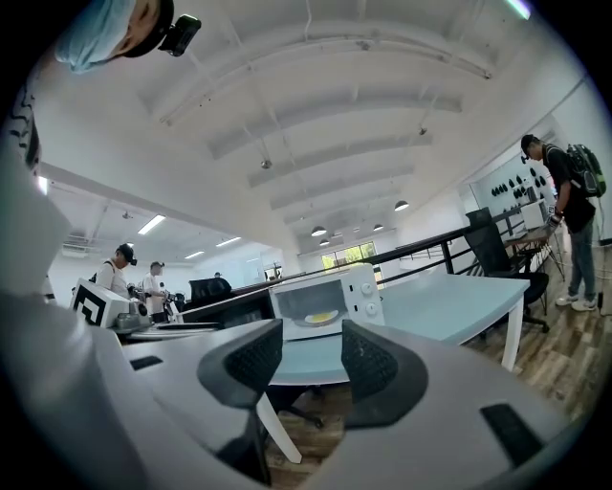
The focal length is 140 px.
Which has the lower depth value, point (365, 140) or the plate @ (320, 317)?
plate @ (320, 317)
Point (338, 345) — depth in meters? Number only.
0.45
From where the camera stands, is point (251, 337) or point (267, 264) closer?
point (251, 337)
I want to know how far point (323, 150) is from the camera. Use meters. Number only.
3.08
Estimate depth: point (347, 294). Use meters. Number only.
0.52
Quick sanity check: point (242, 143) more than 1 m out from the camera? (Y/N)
Y
